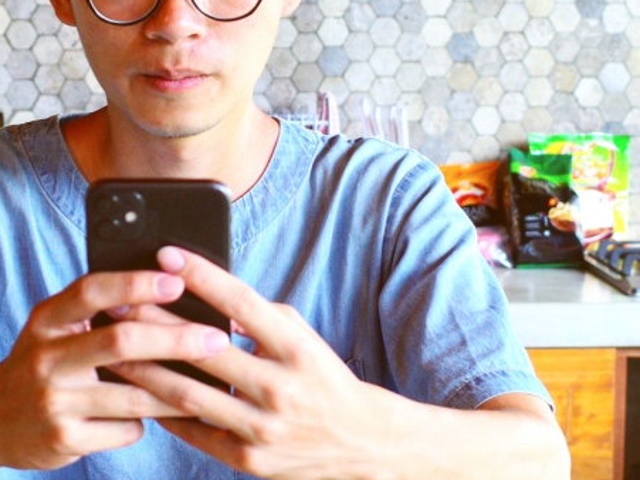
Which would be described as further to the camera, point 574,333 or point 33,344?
point 574,333

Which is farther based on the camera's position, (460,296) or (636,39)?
(636,39)

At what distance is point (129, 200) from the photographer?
33.0 inches

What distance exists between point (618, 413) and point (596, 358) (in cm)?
10

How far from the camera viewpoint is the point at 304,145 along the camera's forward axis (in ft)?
4.36

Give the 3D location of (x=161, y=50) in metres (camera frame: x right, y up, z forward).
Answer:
(-0.13, 0.15, 1.10)

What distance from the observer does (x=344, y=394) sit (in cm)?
92

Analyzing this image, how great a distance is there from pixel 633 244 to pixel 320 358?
175cm

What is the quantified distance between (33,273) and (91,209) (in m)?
0.44

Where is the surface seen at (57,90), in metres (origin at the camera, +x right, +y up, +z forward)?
(-0.50, 0.29, 2.55)

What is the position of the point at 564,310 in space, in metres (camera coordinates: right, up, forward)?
(0.37, -0.11, 2.17)

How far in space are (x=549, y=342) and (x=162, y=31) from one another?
4.05ft

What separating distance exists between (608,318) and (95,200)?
1.48 meters

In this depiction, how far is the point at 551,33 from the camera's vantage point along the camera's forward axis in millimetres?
2676

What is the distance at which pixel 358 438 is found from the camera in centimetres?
94

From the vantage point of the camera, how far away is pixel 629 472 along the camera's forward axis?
2.58 meters

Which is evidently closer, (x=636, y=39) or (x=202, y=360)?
(x=202, y=360)

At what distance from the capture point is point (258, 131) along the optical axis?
1323 mm

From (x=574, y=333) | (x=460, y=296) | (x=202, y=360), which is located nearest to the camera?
(x=202, y=360)

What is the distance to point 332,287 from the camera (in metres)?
1.29

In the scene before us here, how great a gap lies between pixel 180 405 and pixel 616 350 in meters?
1.46

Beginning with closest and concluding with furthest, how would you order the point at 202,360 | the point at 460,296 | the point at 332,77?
the point at 202,360, the point at 460,296, the point at 332,77

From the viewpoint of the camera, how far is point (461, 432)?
103 centimetres
